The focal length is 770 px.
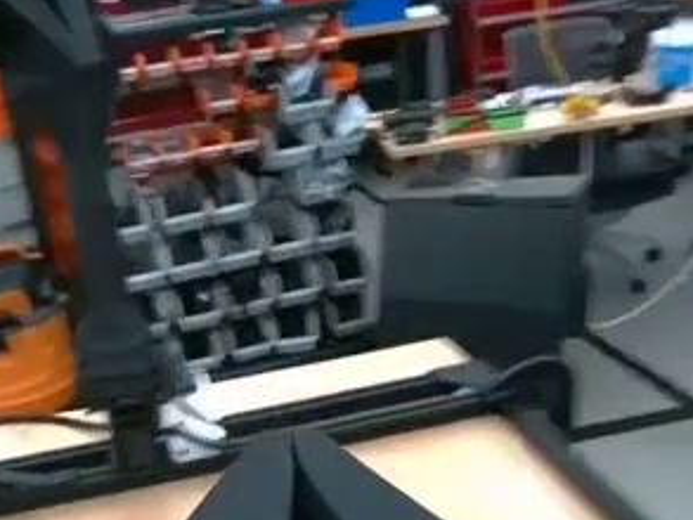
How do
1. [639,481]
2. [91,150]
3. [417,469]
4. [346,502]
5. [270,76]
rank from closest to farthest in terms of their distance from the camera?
[346,502] < [91,150] < [417,469] < [639,481] < [270,76]

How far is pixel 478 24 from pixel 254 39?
2.146 m

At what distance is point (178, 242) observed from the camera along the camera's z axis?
228.9 cm

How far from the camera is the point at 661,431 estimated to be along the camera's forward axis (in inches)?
85.39

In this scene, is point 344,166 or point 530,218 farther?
point 344,166

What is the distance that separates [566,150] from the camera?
2.553 metres

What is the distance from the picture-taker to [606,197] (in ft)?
9.495

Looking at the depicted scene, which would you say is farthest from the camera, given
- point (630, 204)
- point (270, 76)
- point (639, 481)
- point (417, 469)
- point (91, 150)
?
point (630, 204)

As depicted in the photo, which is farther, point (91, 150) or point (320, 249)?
point (320, 249)

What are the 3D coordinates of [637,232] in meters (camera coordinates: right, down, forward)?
(1.195, -0.103, 3.511)

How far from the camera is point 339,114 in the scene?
2323 mm

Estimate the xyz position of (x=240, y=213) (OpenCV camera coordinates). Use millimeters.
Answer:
(-323, -137, 2302)

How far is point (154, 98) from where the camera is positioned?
228.2 cm

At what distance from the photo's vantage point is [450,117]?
2.560m

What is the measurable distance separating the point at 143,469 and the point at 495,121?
1.944 meters

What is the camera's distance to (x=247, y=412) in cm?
80.0

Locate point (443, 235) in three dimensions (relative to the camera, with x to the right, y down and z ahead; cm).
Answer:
(25.0, -6.3, 217.1)

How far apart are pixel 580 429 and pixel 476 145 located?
841 millimetres

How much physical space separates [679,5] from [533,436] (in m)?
3.369

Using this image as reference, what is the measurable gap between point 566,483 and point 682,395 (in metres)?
1.802

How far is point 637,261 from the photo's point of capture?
3.230 meters

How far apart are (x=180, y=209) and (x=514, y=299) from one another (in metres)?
0.972

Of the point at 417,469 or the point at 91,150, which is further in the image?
the point at 417,469
